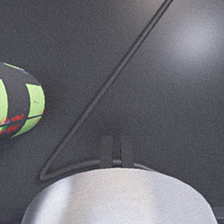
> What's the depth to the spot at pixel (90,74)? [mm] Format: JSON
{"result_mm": 219}
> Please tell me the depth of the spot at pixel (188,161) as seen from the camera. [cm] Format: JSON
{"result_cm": 22.8}
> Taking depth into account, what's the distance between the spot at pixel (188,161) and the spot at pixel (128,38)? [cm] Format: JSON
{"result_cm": 14.0}
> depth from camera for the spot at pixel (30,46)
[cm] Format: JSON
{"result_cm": 21.6}
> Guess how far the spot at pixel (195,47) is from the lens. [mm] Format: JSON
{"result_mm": 221}
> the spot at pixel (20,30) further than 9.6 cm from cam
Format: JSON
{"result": true}
